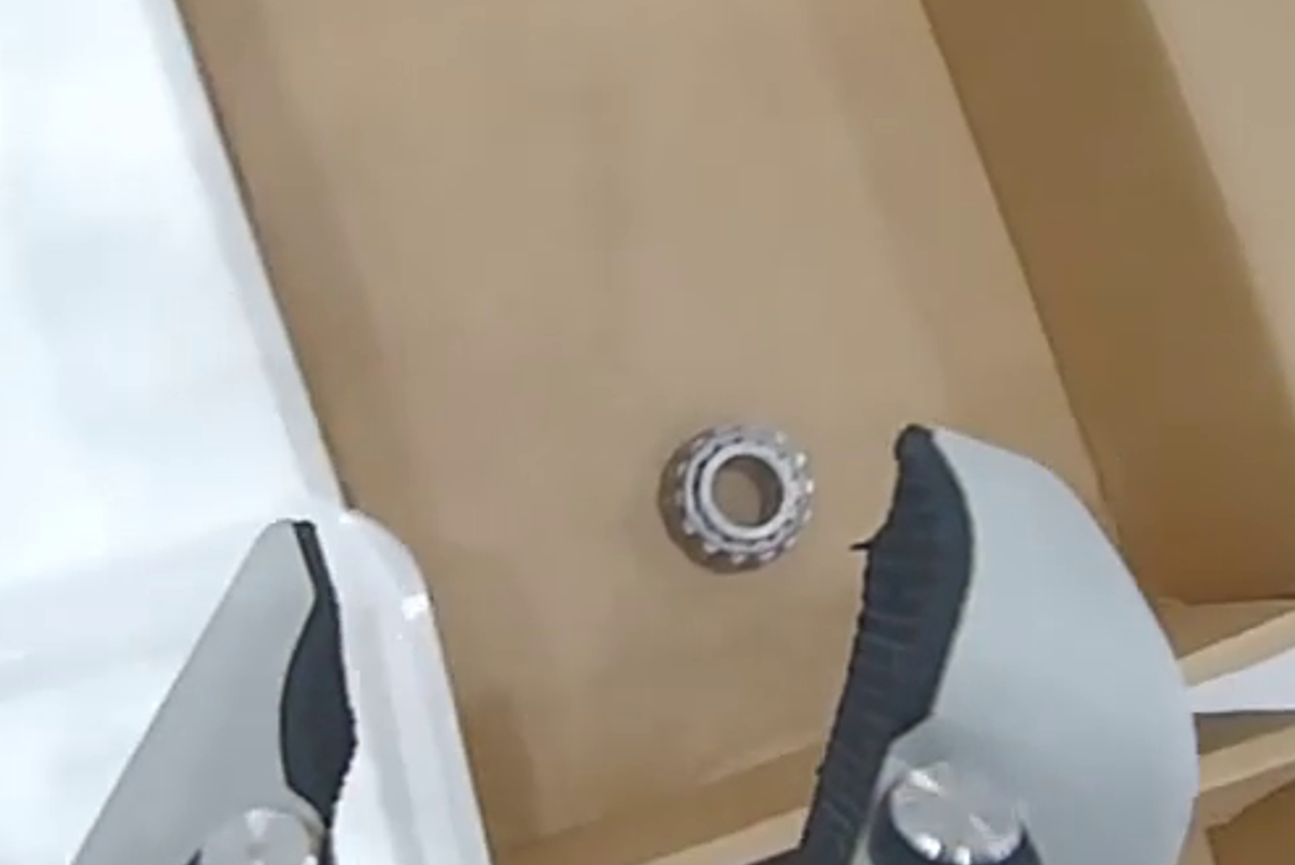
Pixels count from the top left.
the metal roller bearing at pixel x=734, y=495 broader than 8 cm no
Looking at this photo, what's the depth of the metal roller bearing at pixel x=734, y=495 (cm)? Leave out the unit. 33
